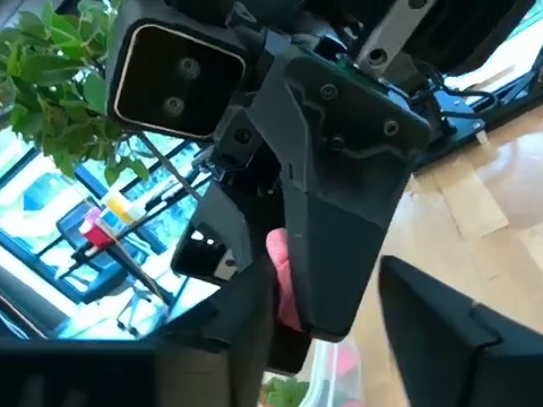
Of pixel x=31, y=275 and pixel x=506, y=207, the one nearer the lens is pixel x=506, y=207.
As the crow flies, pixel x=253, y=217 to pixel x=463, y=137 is 43.0 centimetres.
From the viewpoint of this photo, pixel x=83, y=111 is 38.6 centimetres away.
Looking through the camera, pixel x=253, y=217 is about 15.4 centimetres away.
